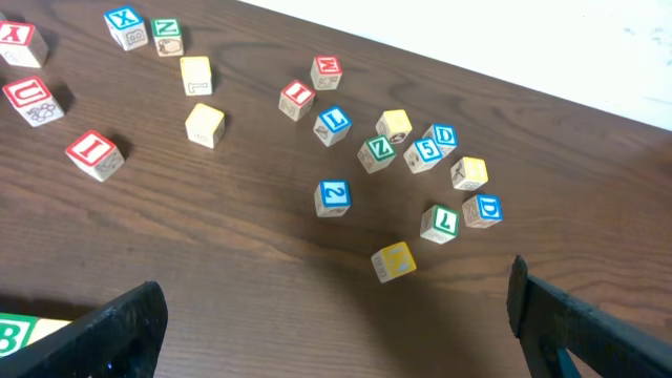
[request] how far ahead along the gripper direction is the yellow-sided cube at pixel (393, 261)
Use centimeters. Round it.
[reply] The yellow-sided cube at pixel (393, 261) is 21 centimeters ahead.
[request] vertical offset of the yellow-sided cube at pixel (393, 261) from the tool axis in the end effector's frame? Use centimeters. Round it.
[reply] The TCP, moving up or down in gripper coordinates to center on the yellow-sided cube at pixel (393, 261), needs to go 14 centimeters down.
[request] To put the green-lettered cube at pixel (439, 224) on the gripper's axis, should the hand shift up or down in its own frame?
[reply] In the gripper's frame, pointing straight at the green-lettered cube at pixel (439, 224) requires the gripper to move down.
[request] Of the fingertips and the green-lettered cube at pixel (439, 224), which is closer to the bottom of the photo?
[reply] The fingertips are nearer the bottom of the photo than the green-lettered cube at pixel (439, 224).
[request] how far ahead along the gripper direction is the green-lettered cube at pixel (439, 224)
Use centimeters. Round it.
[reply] The green-lettered cube at pixel (439, 224) is 25 centimeters ahead.
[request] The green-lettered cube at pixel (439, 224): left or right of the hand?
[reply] Right, judging by the image.
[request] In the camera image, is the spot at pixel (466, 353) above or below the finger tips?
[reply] The spot at pixel (466, 353) appears below the finger tips in the camera image.
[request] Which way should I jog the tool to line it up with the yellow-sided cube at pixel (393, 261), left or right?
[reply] Right, that's it.
